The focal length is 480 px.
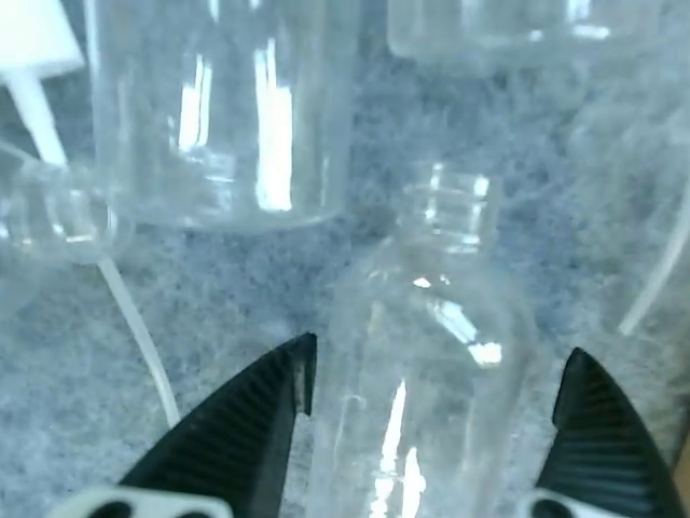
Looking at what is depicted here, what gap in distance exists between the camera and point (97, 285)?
0.12m

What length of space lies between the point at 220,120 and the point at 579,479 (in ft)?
0.32

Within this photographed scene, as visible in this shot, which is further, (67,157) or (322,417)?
(322,417)

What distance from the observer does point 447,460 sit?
0.14 meters

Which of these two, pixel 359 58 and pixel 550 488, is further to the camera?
pixel 359 58

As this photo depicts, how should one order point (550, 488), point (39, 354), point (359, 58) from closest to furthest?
1. point (550, 488)
2. point (359, 58)
3. point (39, 354)

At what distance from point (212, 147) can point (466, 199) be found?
5.9 cm

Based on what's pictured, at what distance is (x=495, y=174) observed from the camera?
0.367ft

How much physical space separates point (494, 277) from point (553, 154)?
0.03 metres

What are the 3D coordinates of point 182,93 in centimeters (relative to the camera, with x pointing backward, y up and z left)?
(-10.4, 3.6, 3.7)

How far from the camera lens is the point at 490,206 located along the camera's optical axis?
114mm

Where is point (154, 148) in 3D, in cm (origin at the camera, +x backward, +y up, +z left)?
(-10.8, 2.5, 4.5)

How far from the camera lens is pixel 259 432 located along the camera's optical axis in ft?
0.31

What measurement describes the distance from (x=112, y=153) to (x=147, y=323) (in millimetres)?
42

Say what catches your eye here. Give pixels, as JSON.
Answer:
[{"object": "clear capless bottle", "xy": [431, 345]}]

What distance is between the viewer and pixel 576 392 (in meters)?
0.10

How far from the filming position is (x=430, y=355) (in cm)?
12.7

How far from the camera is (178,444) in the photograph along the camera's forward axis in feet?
0.28
